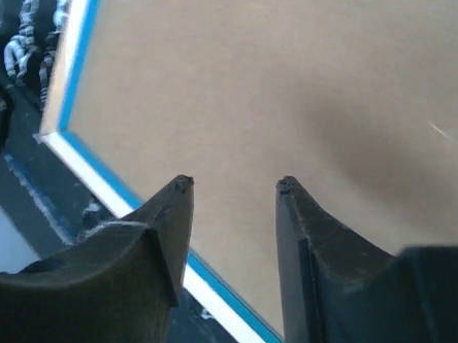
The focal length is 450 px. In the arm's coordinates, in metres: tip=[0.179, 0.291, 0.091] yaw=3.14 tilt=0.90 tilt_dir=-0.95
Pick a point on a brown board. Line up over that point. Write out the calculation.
Brown board: pixel (406, 42)
Spot straight below the gripper: (318, 151)
Error right in the image ≈ 0.037 m
Error up in the image ≈ 0.047 m
Image right, in the arm's axes = (cos(yaw), sin(yaw)) = (cos(3.14), sin(3.14)) = (-1.000, 0.002)
Image up, in the arm's axes = (-sin(yaw), cos(yaw)) = (-0.002, -1.000)
Move = error right × image right + error up × image up = 0.037 × (-1.000, 0.002) + 0.047 × (-0.002, -1.000) = (-0.037, -0.047) m
Target = tip + move = (0.179, 0.291) + (-0.037, -0.047) = (0.142, 0.244) m
Distance to move = √((-0.037)² + (-0.047)²) = 0.060 m
Already lined up (within 0.02 m)? 0.060 ≥ 0.02, so no
